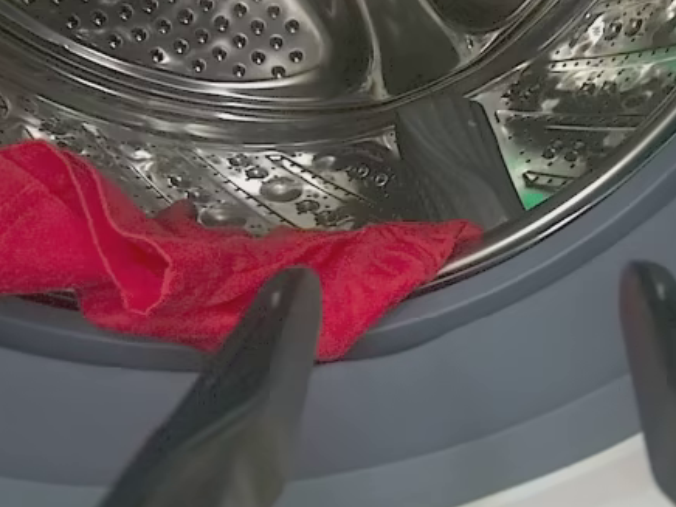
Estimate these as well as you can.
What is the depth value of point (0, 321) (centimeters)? I'd say 24.8cm.
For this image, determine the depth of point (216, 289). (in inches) Roughly 9.8in.
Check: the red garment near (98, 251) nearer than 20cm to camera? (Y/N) N.
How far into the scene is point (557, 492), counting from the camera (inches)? About 9.8in.
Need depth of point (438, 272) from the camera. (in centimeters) Its depth is about 26.5cm.
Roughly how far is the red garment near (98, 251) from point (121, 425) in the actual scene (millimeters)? ~52mm
